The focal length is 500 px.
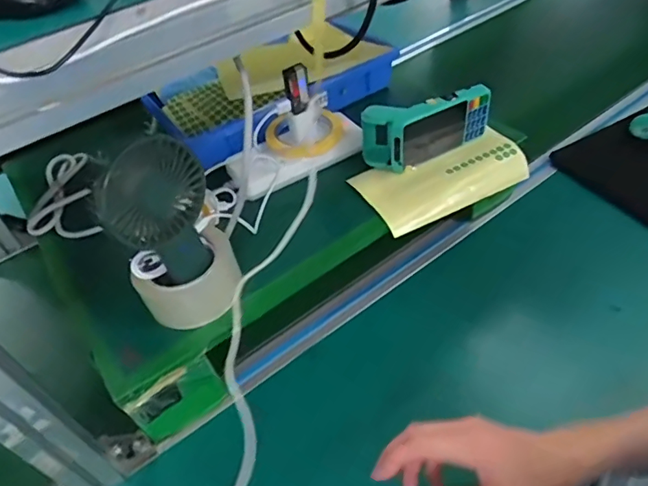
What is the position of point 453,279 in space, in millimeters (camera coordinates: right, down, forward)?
(192, 54, 736)

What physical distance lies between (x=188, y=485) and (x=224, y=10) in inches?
18.28

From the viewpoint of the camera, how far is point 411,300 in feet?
2.280

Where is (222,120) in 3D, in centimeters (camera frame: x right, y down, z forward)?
(-14.7, -17.7, 72.5)

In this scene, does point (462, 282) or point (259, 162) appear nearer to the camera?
point (259, 162)

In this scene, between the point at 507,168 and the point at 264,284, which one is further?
the point at 507,168

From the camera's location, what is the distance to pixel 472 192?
2.065 ft

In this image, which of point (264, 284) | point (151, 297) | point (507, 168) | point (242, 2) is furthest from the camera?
point (507, 168)

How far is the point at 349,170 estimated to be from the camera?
0.664m

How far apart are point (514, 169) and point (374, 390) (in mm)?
350

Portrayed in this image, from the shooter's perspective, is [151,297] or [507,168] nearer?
[151,297]

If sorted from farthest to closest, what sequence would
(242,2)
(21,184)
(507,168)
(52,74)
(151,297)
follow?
(21,184), (507,168), (151,297), (242,2), (52,74)

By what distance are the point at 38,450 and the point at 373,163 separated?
1.601 feet

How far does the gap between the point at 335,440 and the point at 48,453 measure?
336mm

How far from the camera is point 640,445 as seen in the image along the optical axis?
41.6cm

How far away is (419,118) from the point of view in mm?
599

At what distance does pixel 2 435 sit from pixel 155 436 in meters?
0.169

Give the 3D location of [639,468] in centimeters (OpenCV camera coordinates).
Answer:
(26.8, 19.2, 42.5)

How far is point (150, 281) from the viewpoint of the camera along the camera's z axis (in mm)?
507

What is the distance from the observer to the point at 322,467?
2.052 feet

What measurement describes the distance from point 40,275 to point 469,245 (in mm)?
675

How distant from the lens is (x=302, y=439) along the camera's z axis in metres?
0.627

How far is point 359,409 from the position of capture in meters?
0.676
